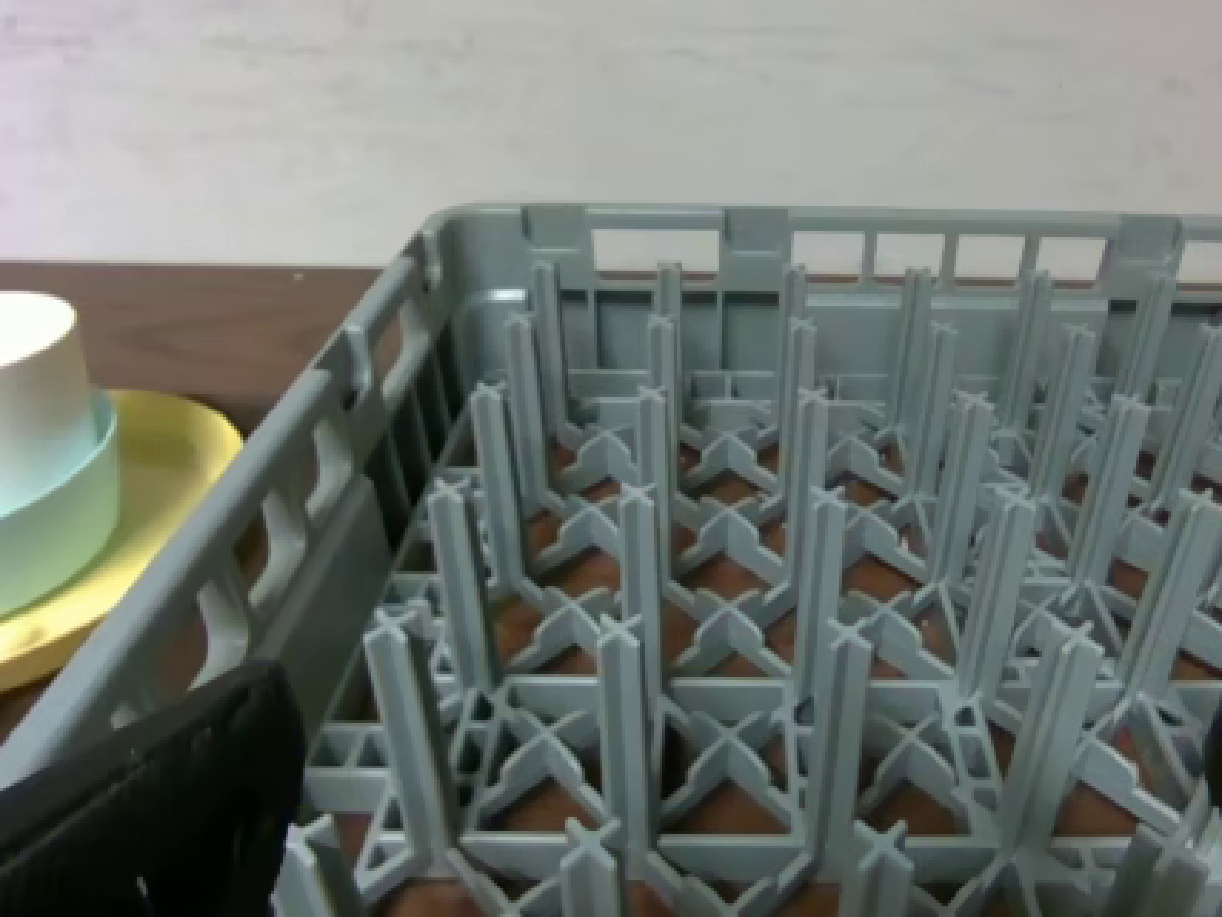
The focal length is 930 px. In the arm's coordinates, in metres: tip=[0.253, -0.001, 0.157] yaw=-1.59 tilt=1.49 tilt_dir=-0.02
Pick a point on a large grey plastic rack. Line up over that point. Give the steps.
Large grey plastic rack: pixel (815, 549)
Going straight down, the gripper lands: below the picture
Offset right in the picture ≈ 0.020 m
Offset up in the picture ≈ 0.149 m
Picture right, in the arm's axes = (cos(yaw), sin(yaw)) = (cos(-1.59), sin(-1.59)) = (-0.019, -1.000)
Picture up, in the arm's axes = (-sin(yaw), cos(yaw)) = (1.000, -0.019)
Move = offset right × picture right + offset up × picture up = 0.020 × (-0.019, -1.000) + 0.149 × (1.000, -0.019) = (0.149, -0.023) m
New position = tip + move = (0.253, -0.001) + (0.149, -0.023) = (0.402, -0.024) m
Distance to move = √(0.149² + (-0.023)²) = 0.151 m
Lined up already (within 0.02 m)? 0.151 ≥ 0.02, so no
